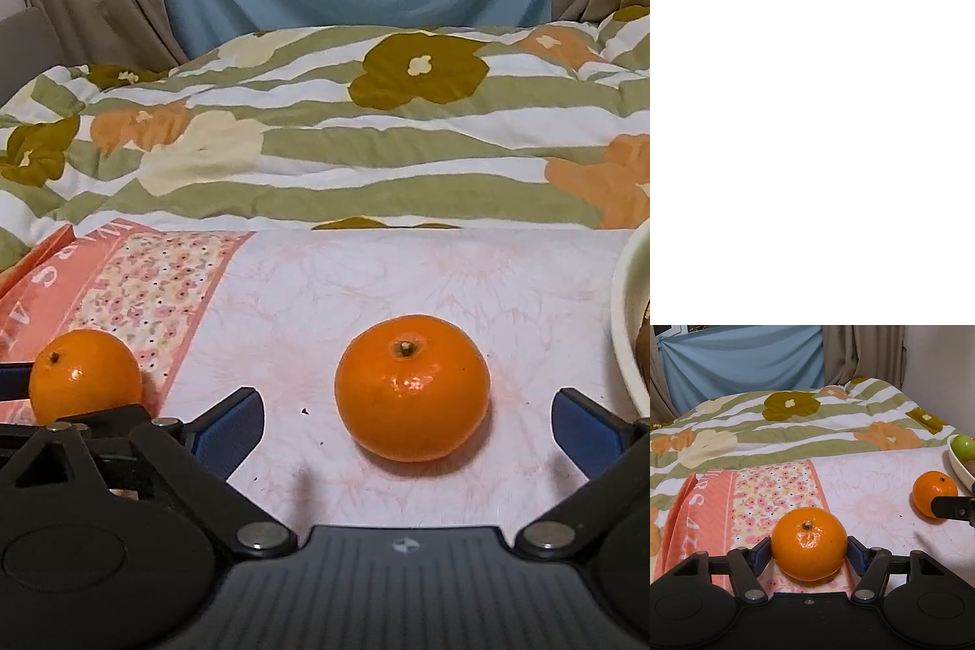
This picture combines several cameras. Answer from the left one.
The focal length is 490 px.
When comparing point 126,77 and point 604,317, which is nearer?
point 604,317

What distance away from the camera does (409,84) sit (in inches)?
29.77

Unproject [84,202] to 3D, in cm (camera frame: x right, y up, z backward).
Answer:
(-46.1, 21.6, -82.2)

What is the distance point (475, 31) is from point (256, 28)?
69.5cm

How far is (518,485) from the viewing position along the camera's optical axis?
0.169 metres

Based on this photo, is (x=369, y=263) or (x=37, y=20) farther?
(x=37, y=20)

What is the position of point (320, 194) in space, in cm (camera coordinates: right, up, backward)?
(-0.9, 17.9, -65.8)

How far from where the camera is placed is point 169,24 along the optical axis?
1.237 metres

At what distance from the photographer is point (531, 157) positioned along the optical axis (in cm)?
60.2

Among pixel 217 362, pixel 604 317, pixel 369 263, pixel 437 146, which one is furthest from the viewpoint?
pixel 437 146

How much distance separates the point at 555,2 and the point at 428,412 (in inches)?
49.61

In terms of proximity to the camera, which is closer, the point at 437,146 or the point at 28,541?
the point at 28,541

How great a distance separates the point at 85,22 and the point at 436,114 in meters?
1.223

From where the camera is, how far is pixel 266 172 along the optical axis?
712mm

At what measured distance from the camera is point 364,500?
0.183m

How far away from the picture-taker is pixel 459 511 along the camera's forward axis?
169 millimetres

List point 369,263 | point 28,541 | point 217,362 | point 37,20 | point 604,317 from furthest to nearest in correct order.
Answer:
point 37,20 → point 369,263 → point 217,362 → point 604,317 → point 28,541

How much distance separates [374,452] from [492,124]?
2.031ft

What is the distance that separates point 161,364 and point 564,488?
0.205m

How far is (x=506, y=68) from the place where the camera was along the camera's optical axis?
670mm

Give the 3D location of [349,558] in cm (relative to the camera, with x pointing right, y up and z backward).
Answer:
(0.2, -2.9, -5.6)

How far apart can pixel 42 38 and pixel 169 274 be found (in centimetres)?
144.4

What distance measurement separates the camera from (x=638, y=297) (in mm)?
186
